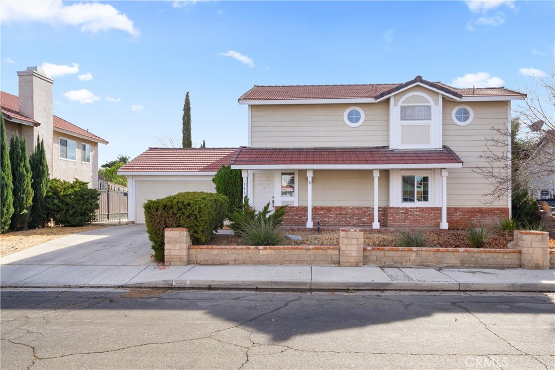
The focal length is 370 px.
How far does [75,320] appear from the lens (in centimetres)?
549

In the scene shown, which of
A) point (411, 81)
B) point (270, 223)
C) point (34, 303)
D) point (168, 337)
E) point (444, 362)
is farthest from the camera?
point (411, 81)

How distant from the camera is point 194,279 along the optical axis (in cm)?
766

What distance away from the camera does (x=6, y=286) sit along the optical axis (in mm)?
7645

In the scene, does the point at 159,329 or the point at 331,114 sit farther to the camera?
the point at 331,114

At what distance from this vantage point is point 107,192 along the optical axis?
65.1 ft

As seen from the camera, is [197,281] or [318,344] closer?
[318,344]

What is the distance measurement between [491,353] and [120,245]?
10532 mm

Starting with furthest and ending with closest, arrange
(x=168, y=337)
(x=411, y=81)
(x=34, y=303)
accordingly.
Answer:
1. (x=411, y=81)
2. (x=34, y=303)
3. (x=168, y=337)

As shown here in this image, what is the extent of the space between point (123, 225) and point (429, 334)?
15.5 metres

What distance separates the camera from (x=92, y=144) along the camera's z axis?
23344 mm

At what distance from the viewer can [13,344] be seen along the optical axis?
15.2 feet

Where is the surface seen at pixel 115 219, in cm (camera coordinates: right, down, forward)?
(-912, 193, 2053)

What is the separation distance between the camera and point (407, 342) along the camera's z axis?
4613mm

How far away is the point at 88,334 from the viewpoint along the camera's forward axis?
16.1 ft

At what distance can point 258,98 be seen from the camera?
15602mm

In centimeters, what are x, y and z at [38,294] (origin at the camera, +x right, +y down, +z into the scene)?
(-465, 212, 710)

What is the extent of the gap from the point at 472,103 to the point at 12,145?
61.9 feet

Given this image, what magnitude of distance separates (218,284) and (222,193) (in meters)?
8.02

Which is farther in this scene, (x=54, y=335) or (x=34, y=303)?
(x=34, y=303)

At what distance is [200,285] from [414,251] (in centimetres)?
514

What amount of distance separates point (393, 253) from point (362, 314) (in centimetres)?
366

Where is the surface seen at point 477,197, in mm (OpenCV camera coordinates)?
(8337, 530, 15211)
